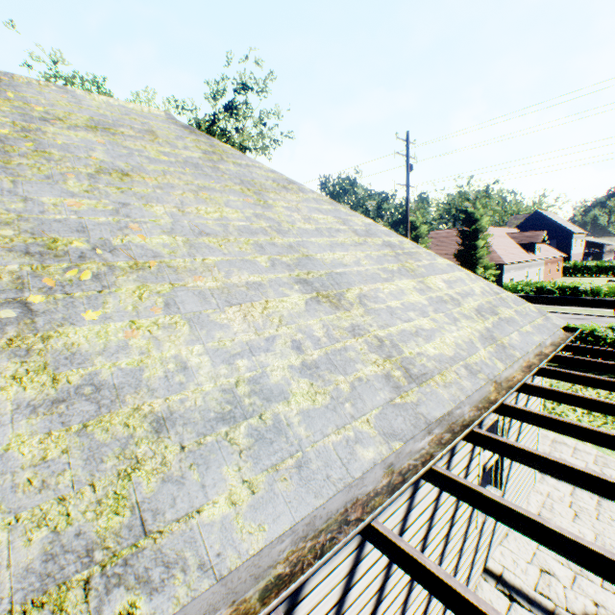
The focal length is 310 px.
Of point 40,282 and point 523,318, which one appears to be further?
point 523,318

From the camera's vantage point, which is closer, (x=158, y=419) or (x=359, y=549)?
(x=158, y=419)

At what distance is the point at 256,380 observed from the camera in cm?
235

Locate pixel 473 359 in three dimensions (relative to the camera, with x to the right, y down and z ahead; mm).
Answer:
(2011, 635, 3730)

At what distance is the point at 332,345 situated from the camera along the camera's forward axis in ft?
9.73

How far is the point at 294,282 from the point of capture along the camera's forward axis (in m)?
3.48

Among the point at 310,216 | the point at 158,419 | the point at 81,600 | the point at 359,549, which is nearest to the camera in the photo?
the point at 81,600

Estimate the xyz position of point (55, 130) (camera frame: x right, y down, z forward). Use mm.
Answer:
(-3224, -2266, 3930)

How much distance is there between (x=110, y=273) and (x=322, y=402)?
2.05 metres

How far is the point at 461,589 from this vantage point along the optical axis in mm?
1617

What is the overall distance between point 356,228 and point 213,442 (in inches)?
173

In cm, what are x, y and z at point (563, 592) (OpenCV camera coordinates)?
(371, 413, 445)

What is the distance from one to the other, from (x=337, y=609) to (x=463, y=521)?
248 centimetres

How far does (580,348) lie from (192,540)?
6668 millimetres

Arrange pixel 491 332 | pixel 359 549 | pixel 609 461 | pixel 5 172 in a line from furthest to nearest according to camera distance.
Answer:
1. pixel 609 461
2. pixel 491 332
3. pixel 5 172
4. pixel 359 549

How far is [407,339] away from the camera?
352cm

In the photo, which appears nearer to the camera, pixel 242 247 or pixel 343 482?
pixel 343 482

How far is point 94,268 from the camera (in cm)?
254

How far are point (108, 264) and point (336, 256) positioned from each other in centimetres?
275

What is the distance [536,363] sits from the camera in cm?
454

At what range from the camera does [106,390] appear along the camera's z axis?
74.4 inches

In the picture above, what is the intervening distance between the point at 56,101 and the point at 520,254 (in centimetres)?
4353

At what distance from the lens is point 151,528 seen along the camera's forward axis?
1.51m
